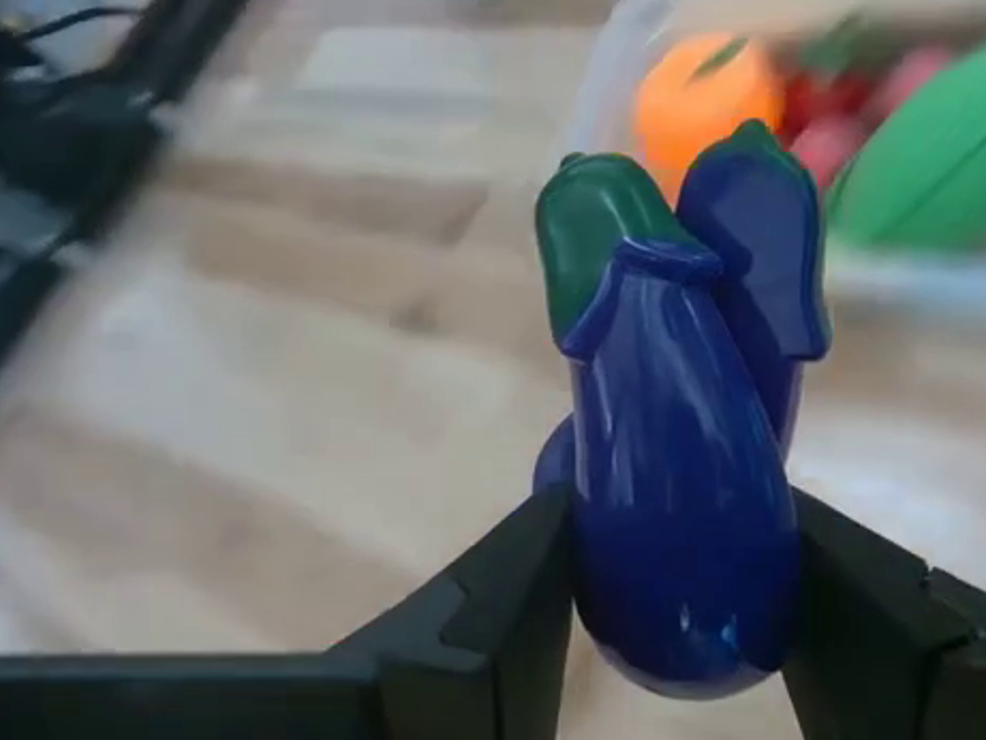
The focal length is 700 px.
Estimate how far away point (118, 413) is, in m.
0.360
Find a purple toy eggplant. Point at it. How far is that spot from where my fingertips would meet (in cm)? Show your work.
Where the fingertips would meet: at (665, 506), depth ≈ 10.9 cm
Purple toy eggplant: at (687, 535), depth ≈ 8.3 cm
Forward = object depth - fingertip depth = 8.3 - 10.9 = -2.6 cm
Right of the fingertips ≈ 0.0 cm
Down from the fingertips ≈ -0.1 cm
Distance = √(forward² + right² + down²) = √((-2.6)² + 0.0² + (-0.1)²) = 2.6 cm
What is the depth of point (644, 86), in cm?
24.4
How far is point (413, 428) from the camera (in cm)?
28.4
